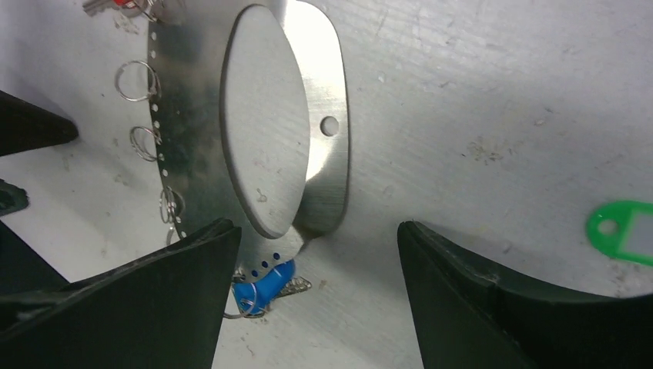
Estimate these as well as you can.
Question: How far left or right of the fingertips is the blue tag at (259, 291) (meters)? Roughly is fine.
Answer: Probably 0.03 m left.

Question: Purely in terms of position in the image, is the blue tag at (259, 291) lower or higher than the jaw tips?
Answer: In the image, the blue tag at (259, 291) appears lower than the jaw tips.

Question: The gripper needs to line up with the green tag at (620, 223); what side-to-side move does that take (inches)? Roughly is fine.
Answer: About 4 in right.

